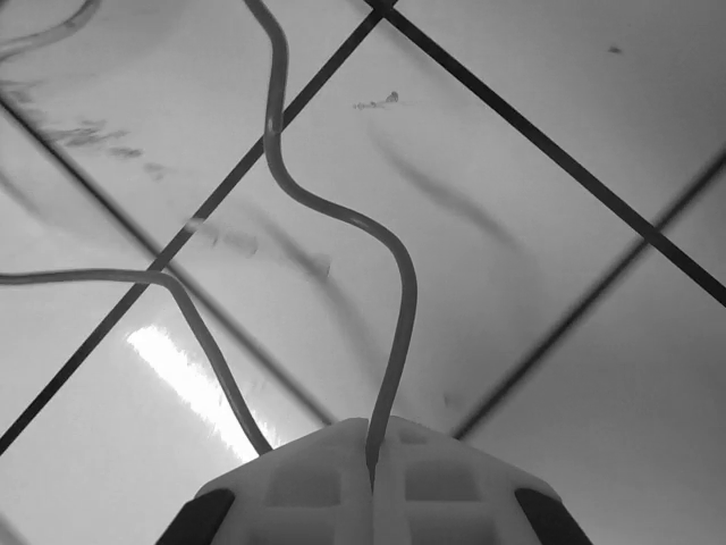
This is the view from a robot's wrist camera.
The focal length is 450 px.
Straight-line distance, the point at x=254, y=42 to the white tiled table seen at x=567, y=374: 13.3 centimetres.
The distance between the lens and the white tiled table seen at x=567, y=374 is 12.3 centimetres.
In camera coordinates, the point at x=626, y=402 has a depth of 12.1 centimetres.
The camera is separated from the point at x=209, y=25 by 13.6 centimetres.
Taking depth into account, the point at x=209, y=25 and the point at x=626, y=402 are 16.3 centimetres apart.
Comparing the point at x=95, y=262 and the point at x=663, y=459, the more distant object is the point at x=95, y=262.
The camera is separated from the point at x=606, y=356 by 12.2 centimetres.
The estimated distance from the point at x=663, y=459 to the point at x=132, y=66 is 19.3 centimetres.
